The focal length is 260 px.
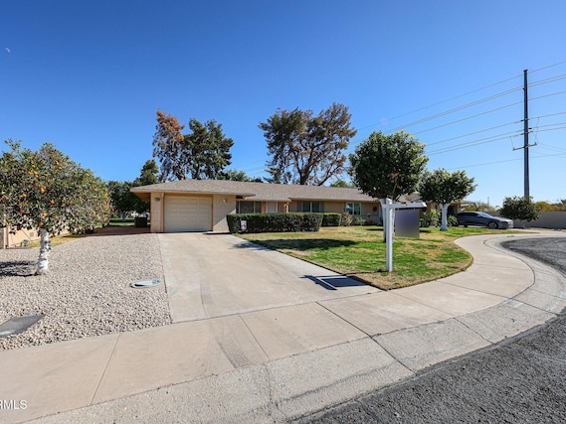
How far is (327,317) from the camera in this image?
4034 mm

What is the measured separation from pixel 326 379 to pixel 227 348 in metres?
1.22

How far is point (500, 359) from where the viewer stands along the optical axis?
3049 mm

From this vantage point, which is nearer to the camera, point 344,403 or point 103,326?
point 344,403

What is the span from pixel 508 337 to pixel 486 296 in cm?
183

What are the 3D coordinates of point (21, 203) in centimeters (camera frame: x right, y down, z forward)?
(-528, -18, 499)

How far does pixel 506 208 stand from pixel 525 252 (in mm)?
17721

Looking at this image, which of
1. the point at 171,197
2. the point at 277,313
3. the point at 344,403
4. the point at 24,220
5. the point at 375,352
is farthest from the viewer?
the point at 171,197

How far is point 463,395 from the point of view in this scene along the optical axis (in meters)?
2.44

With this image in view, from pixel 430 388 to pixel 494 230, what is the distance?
22.6 metres

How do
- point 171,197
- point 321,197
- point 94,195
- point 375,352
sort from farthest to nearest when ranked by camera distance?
point 321,197, point 171,197, point 94,195, point 375,352

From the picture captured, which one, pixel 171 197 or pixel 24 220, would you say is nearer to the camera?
pixel 24 220

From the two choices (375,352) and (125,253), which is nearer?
(375,352)

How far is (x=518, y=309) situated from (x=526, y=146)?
33060 millimetres

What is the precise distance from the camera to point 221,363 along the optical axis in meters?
2.77

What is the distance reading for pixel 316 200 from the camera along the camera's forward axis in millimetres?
23275

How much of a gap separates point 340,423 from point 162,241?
11.7 meters

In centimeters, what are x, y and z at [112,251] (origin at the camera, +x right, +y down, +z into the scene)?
(-622, 145, 916)

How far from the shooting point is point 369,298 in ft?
16.2

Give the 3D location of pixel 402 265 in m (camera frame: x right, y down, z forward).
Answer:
(3.37, 1.53, 7.47)

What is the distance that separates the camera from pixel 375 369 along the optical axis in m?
2.80

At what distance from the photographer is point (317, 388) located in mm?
2470

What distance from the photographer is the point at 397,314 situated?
422 centimetres
